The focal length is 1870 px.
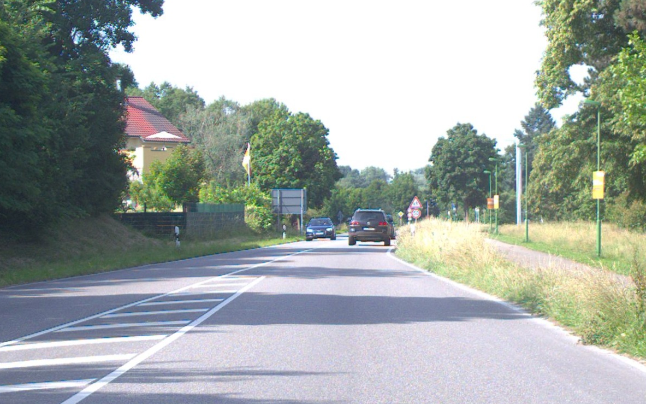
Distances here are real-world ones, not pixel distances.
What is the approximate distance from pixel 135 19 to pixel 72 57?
22.6 ft

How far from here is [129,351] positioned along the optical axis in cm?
2043

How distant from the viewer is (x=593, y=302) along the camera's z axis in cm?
2372

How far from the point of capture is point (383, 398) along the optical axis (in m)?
15.6

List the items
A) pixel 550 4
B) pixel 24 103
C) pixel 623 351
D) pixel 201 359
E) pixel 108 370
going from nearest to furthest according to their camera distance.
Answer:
pixel 108 370 → pixel 201 359 → pixel 623 351 → pixel 24 103 → pixel 550 4

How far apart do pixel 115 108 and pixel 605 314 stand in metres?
50.6

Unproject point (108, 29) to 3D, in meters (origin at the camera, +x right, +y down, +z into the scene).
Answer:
(-7.64, -6.13, 66.86)

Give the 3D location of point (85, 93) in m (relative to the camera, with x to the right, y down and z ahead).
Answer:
(-8.63, -3.89, 67.96)

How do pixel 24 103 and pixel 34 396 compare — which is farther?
pixel 24 103

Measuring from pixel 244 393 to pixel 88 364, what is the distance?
3.35 meters

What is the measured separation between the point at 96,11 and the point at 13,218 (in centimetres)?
1141

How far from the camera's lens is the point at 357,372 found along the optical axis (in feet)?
59.4

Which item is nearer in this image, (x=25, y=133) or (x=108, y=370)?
(x=108, y=370)

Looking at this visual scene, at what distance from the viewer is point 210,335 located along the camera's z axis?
23092 mm

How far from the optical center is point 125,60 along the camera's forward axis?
65.5m

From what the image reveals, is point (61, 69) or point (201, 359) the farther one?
point (61, 69)

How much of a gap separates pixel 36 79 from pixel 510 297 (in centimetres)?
2269

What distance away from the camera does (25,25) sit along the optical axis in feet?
172

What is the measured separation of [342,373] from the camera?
700 inches

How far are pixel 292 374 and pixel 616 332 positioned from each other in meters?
5.58

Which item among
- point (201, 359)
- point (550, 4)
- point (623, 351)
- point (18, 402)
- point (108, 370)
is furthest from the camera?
point (550, 4)

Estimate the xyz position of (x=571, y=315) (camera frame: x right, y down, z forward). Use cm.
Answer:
(354, 160, 2665)

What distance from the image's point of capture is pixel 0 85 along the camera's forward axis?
5032 cm
